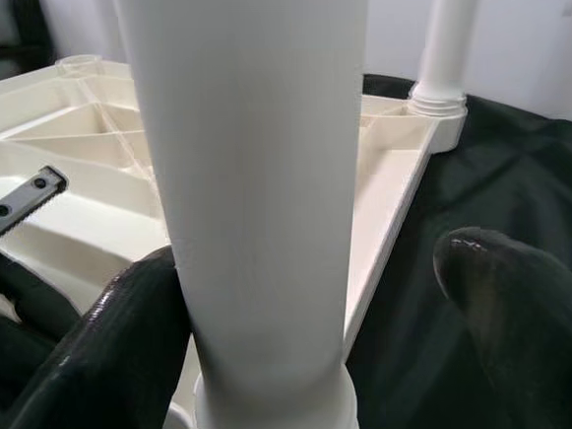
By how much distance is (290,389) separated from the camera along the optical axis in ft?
0.253

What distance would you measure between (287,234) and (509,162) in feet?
1.416

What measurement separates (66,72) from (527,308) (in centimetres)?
53.4

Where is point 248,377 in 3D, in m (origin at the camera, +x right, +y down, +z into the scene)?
(-0.007, 0.031, 0.077)

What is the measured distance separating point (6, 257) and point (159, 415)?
0.147 m

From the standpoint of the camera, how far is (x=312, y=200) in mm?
61

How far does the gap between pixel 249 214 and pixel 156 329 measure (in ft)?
0.089

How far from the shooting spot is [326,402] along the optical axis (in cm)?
8.2

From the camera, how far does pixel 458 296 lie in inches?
3.34

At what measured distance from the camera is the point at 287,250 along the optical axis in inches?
2.50

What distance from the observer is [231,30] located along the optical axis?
5.2 centimetres

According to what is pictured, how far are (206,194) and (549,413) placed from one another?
2.52 inches

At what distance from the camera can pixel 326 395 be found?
8.2cm

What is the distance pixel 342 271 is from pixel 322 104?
3.2cm

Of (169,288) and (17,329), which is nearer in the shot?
(169,288)

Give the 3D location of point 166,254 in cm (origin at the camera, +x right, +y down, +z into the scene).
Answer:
(-2.4, 0.8, 8.2)

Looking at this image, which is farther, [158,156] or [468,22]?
[468,22]

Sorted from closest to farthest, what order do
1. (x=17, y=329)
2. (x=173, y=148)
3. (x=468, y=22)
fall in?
(x=173, y=148)
(x=17, y=329)
(x=468, y=22)

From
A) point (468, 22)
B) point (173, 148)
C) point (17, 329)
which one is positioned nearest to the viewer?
point (173, 148)

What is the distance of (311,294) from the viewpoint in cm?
6.9

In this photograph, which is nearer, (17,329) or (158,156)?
(158,156)

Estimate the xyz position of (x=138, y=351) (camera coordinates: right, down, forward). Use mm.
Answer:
(-24, 22, 64)

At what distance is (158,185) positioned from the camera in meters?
0.069
